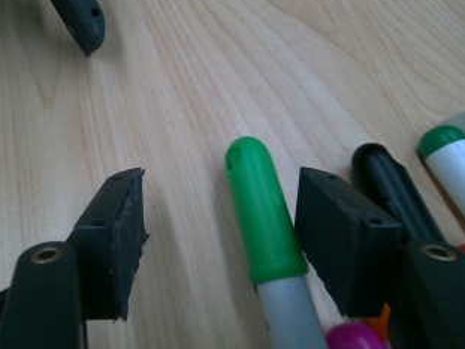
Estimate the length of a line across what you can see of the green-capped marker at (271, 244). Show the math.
Actual span: about 1.4 cm
Edges: (246, 251), (295, 239)
Apparent span = sqrt((295 - 246)^2 + (251 - 239)^2) = 50 px
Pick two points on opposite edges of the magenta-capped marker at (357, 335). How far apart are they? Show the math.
Actual span: about 1.2 cm
Edges: (328, 335), (376, 335)
Apparent span = 376 - 328 = 48 px
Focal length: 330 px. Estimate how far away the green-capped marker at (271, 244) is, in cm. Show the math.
Distance = focal length * actual span / apparent span = 330 * 1.4 / 50 = 9.2 cm
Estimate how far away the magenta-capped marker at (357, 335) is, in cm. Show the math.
Distance = focal length * actual span / apparent span = 330 * 1.2 / 48 = 8.2 cm
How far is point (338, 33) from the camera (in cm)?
15.3
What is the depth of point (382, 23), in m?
0.16
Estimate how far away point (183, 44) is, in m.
0.15
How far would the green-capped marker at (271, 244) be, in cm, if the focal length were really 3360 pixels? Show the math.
Distance = focal length * actual span / apparent span = 3360 * 1.4 / 50 = 94.1 cm
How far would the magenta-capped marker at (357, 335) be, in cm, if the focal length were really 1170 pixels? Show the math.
Distance = focal length * actual span / apparent span = 1170 * 1.2 / 48 = 29.2 cm
